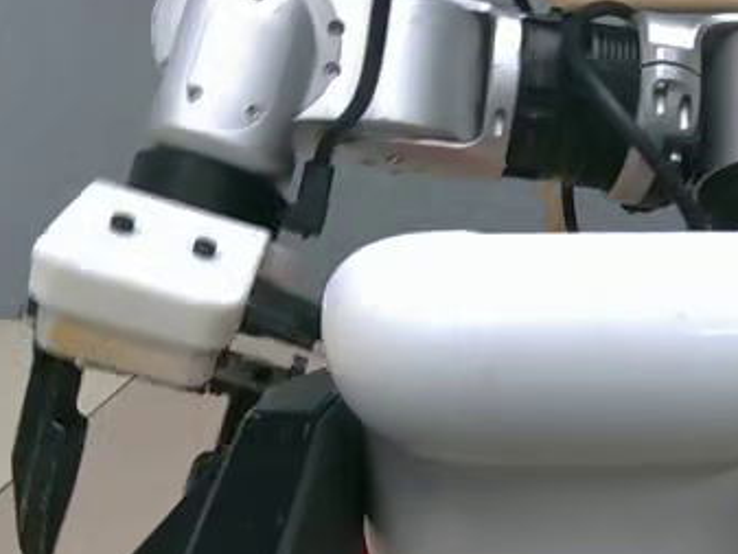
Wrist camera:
the point at (539,266) range from camera: 3.0in
lens-to-point at (524,132) distance: 12.4in
depth at the point at (261,355): 10.1in
depth reading for the point at (609,101): 11.9in
3D distance between the point at (524,132) and the point at (362,539): 9.5in
the point at (393,279) vs the point at (338,58) farther: the point at (338,58)
